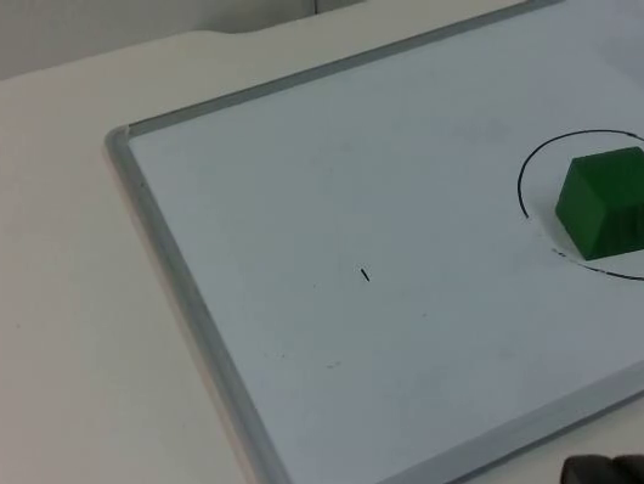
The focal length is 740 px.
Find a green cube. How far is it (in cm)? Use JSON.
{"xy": [617, 200], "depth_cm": 48.1}
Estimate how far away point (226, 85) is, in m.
0.67
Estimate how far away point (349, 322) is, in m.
0.49
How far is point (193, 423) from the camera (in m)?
0.44
